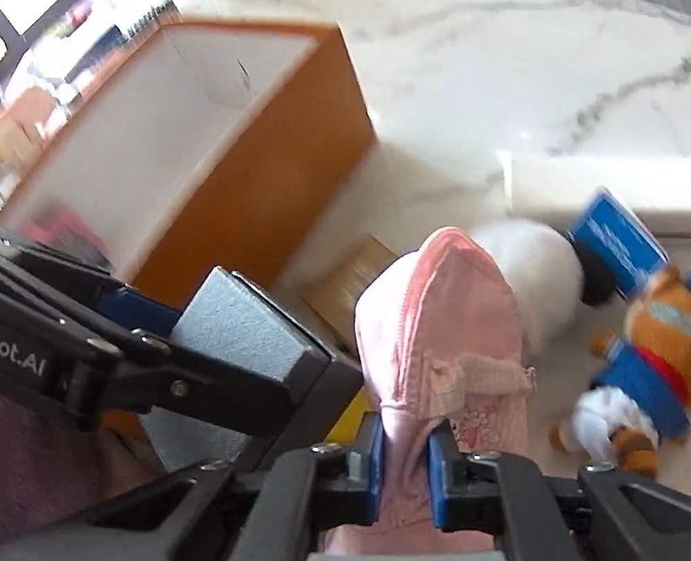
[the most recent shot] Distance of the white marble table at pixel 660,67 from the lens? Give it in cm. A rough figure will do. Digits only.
38

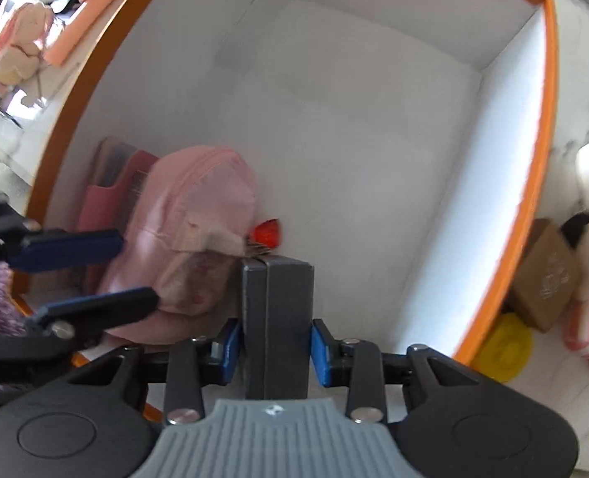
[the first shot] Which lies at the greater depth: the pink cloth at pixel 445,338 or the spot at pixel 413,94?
spot at pixel 413,94

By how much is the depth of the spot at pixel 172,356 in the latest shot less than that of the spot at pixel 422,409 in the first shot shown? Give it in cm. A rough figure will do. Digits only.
4

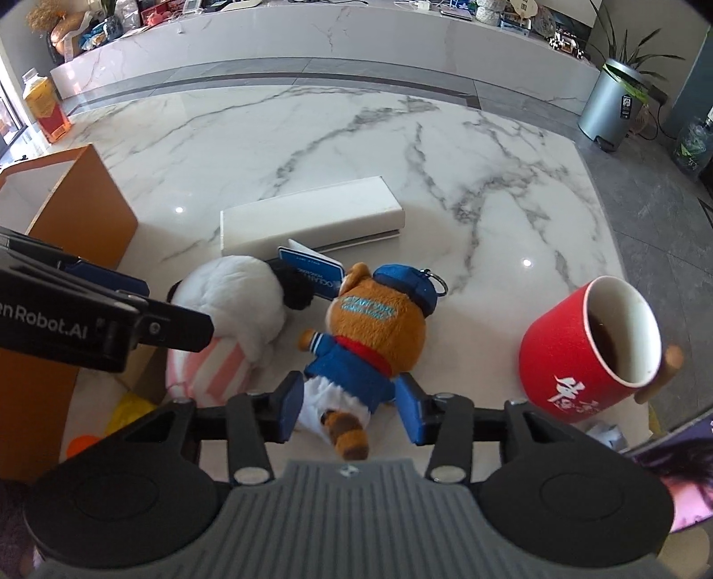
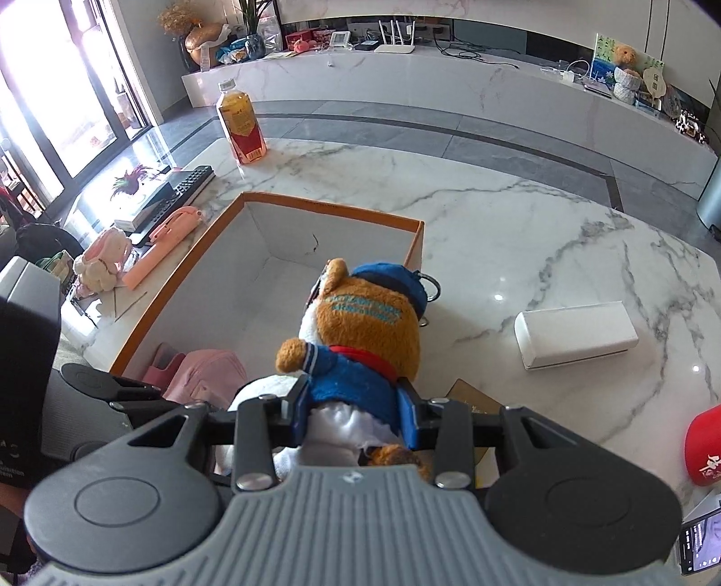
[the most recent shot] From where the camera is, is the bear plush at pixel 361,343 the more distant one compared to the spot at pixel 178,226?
no

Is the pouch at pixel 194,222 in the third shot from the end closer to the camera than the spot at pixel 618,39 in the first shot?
yes

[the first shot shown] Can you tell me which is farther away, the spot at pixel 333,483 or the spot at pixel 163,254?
spot at pixel 163,254

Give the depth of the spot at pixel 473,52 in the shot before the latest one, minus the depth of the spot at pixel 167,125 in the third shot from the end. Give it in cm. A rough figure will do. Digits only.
94

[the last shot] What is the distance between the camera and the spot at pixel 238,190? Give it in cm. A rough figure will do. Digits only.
56

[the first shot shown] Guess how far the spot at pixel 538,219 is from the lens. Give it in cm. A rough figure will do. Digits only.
31

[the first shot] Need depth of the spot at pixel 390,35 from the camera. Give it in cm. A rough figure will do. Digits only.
49

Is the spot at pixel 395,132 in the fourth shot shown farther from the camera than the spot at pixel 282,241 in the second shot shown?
yes

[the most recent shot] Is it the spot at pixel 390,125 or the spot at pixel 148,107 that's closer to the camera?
spot at pixel 390,125

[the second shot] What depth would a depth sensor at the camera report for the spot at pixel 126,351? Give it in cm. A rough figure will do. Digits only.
8

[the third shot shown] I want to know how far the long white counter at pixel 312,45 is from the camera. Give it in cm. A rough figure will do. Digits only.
124

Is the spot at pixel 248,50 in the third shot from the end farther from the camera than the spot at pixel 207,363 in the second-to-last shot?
yes

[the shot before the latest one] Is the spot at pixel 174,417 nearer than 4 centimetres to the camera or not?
no

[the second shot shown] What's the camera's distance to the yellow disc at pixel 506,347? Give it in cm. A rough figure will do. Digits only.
19

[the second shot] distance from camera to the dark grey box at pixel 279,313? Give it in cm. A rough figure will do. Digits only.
13

